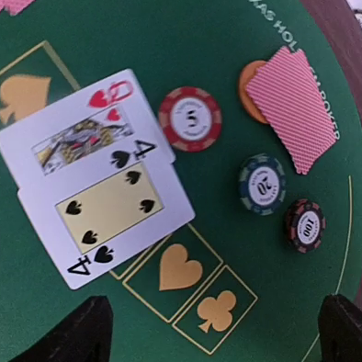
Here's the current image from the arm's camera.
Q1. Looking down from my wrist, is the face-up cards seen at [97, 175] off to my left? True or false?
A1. True.

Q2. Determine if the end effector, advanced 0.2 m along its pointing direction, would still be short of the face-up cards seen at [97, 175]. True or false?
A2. False.

